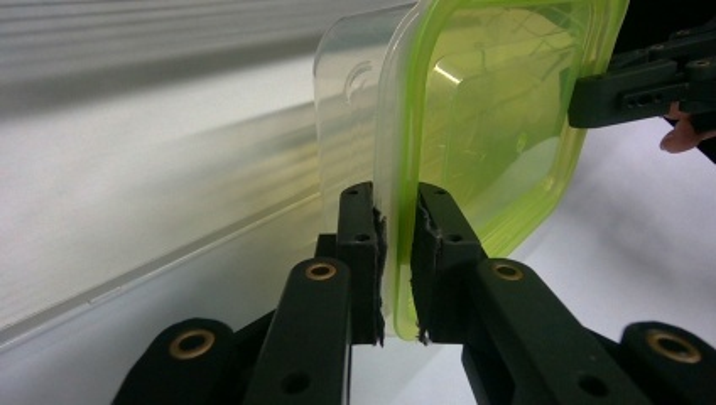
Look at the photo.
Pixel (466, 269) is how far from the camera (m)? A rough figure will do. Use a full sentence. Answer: Seen from the camera, pixel (466, 269) lies at a depth of 0.08 m.
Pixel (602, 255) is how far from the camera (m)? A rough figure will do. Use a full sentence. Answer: Seen from the camera, pixel (602, 255) lies at a depth of 0.24 m.
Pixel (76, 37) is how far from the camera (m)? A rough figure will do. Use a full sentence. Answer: Seen from the camera, pixel (76, 37) lies at a depth of 0.16 m.
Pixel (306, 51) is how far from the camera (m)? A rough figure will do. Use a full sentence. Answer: Seen from the camera, pixel (306, 51) lies at a depth of 0.22 m.
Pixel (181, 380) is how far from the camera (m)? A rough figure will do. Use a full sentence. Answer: Seen from the camera, pixel (181, 380) lies at a depth of 0.05 m.
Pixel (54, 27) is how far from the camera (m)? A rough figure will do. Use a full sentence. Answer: Seen from the camera, pixel (54, 27) lies at a depth of 0.16 m.
